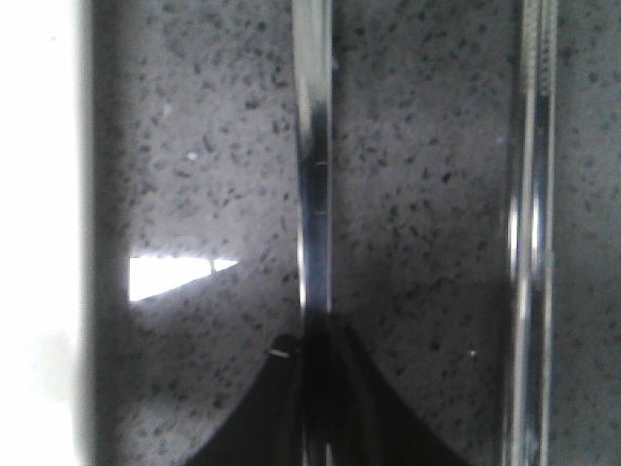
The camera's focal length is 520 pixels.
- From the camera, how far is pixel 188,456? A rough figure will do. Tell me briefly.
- In this image, the depth of pixel 188,456 is roughly 5 in.
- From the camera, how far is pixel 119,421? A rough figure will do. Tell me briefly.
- In this image, the depth of pixel 119,421 is roughly 5 in.
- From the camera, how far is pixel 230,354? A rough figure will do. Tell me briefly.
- In this image, the depth of pixel 230,354 is roughly 5 in.
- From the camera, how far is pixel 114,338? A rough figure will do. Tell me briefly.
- In this image, the depth of pixel 114,338 is roughly 5 in.
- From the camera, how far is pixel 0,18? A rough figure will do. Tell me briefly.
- In this image, the depth of pixel 0,18 is roughly 4 in.
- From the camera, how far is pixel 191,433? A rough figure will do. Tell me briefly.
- In this image, the depth of pixel 191,433 is roughly 5 in.
